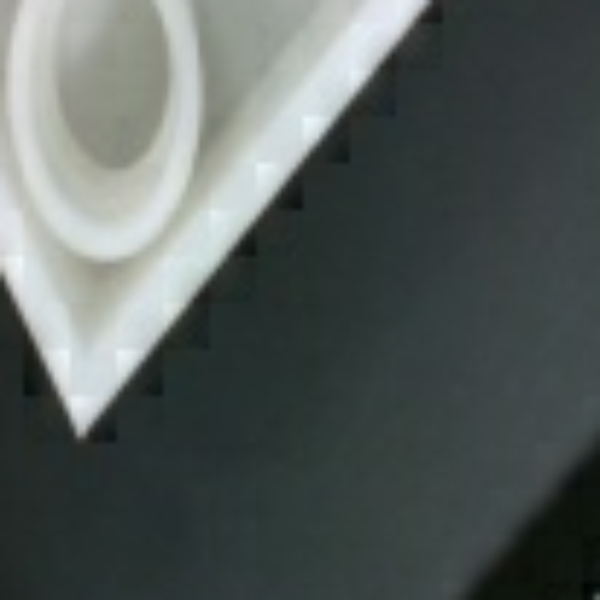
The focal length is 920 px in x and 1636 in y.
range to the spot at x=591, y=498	20.8 centimetres
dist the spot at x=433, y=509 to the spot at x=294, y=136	6.9 centimetres
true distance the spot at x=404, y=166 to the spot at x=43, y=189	7.5 centimetres
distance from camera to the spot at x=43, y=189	15.5 centimetres
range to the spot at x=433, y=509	20.5 centimetres
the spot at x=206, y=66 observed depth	18.2 centimetres
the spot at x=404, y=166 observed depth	19.1 centimetres
